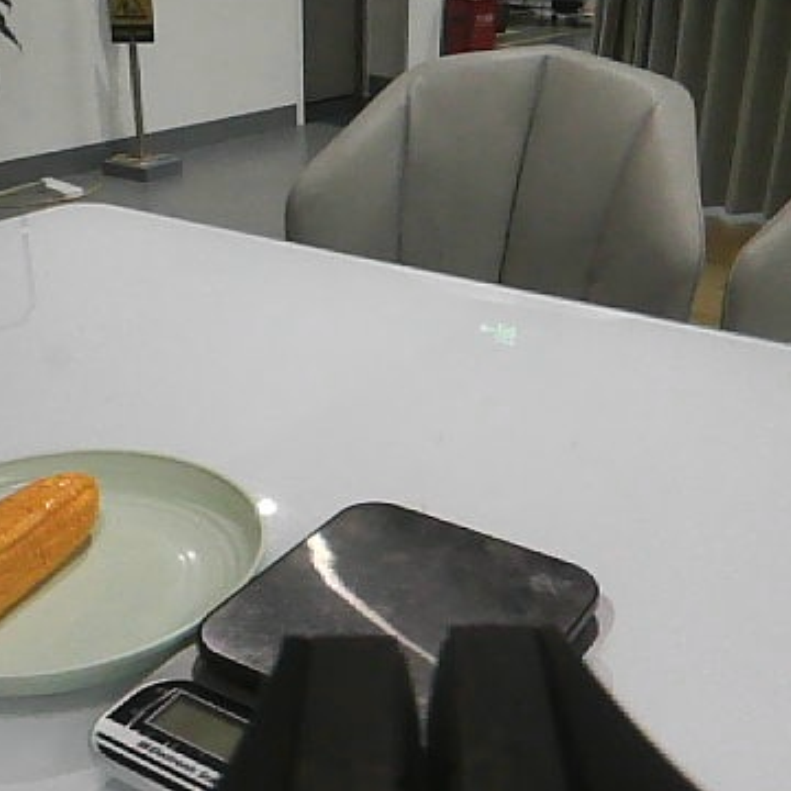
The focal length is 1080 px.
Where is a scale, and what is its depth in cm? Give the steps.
Pixel: (396, 572)
Edge pixels: (93, 731), (533, 552)
Span in pixels = √((533 - 93)² + (731 - 552)²) = 475 px
True span ≈ 20.8 cm
Depth = focal length · true span / span in pixels = 1080 · 20.8 / 475 = 47.3 cm
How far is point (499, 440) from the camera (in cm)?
69.3
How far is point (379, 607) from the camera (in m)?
0.46
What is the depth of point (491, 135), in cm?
125.1
